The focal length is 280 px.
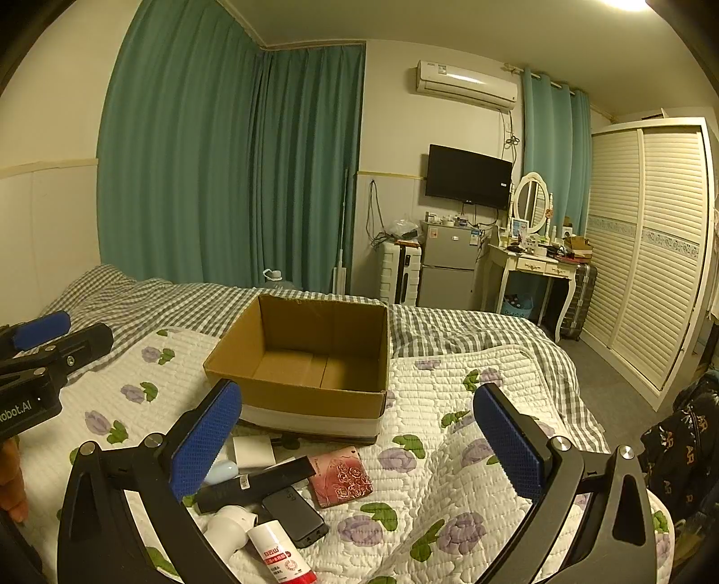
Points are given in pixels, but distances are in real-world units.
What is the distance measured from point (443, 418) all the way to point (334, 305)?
0.249m

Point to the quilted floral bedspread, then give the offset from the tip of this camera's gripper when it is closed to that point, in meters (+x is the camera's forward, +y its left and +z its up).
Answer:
(449, 396), offset (0.293, -0.147, -0.120)

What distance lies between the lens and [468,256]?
1897mm

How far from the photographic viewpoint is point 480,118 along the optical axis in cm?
182.3

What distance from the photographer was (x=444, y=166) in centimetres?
195.5

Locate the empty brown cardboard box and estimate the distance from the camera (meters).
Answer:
(310, 355), 0.486 meters

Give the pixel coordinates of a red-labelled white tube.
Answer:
(279, 556)

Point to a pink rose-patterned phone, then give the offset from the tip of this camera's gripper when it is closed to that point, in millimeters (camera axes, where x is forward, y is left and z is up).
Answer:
(340, 480), offset (150, 23, -176)

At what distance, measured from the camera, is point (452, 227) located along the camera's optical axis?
1828 millimetres

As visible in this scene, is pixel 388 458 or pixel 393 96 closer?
pixel 388 458

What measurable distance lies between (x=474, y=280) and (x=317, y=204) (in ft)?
4.636

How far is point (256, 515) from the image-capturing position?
213 mm

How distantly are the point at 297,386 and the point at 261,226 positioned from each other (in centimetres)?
230.6

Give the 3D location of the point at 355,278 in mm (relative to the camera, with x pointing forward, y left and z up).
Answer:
(2414, 38, 203)

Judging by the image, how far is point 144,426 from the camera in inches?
10.83

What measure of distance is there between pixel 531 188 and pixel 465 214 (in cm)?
67.9

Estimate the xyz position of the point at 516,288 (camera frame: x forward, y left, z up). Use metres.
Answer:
(2.115, -1.345, 0.112)

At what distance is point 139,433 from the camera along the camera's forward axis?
0.858 feet

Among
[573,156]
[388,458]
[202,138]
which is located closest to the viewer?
[388,458]

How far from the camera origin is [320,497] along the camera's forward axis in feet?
0.849

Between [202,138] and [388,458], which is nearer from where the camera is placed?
[388,458]
